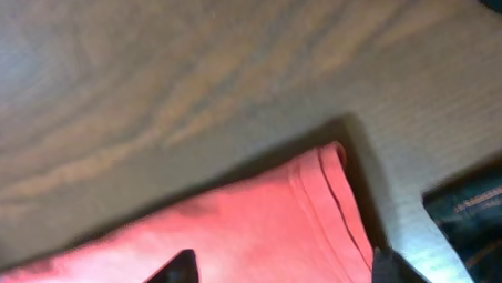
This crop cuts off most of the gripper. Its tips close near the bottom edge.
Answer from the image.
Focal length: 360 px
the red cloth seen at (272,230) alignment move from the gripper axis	Left: 0.007 m / down: 0.062 m.
